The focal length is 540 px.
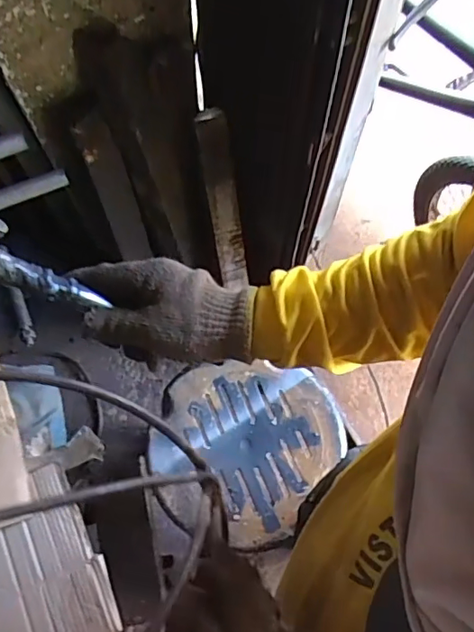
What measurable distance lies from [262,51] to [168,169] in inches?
10.37

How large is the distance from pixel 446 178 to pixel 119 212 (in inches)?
27.82

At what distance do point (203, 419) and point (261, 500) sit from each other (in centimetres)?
16.2

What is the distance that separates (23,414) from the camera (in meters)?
0.912

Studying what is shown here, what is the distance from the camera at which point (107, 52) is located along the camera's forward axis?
867 millimetres

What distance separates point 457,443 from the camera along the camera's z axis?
0.209 metres

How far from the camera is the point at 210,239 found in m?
1.080

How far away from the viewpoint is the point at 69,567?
789 millimetres

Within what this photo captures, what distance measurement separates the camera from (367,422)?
1.367 meters

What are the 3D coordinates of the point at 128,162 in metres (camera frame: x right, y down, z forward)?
(-0.192, -0.270, 0.974)

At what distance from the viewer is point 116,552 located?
0.885 meters

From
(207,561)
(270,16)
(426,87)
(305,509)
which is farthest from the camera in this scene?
(426,87)

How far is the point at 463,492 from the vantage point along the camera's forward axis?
0.204 meters

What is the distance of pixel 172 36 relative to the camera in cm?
91.0

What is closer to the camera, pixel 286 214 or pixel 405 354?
pixel 405 354

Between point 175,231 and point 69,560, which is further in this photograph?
point 175,231

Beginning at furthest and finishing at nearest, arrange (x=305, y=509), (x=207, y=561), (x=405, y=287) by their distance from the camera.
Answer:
(x=305, y=509) > (x=405, y=287) > (x=207, y=561)

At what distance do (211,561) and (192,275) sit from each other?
23.6 cm

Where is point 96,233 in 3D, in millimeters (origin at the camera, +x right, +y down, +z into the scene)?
(-324, -190, 1265)

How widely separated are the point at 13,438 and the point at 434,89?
1122 millimetres

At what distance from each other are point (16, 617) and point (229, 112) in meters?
0.877

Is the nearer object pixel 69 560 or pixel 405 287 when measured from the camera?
pixel 405 287

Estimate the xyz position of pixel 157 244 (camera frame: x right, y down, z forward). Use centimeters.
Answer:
(-16.1, -14.3, 110.7)
